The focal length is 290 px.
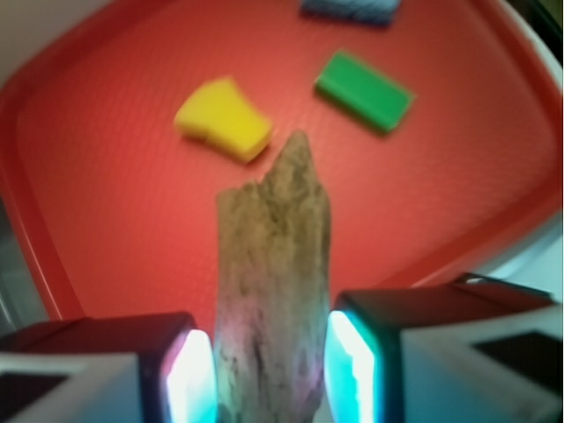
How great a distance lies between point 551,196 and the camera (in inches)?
7.74

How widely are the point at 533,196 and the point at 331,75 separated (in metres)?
0.17

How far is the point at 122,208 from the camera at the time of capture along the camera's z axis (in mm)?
220

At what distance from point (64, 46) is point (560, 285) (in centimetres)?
43.6

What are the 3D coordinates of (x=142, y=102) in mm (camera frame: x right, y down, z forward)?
(-97, -88, 221)

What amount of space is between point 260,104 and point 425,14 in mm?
145

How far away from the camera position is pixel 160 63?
22.0 cm

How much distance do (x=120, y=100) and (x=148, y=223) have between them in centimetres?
9.9

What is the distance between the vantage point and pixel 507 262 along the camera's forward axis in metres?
0.20

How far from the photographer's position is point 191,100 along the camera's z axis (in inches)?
8.09

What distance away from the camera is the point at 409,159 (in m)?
0.21

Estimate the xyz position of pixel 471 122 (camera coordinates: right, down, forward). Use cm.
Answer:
(15.0, -6.9, 20.4)

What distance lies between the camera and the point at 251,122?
0.20m

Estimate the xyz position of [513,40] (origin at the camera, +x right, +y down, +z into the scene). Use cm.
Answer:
(19.3, -13.7, 20.1)

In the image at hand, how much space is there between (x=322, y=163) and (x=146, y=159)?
0.13 metres

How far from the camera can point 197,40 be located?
219mm

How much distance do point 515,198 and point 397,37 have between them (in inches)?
5.84

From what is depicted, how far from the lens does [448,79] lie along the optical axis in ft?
0.68
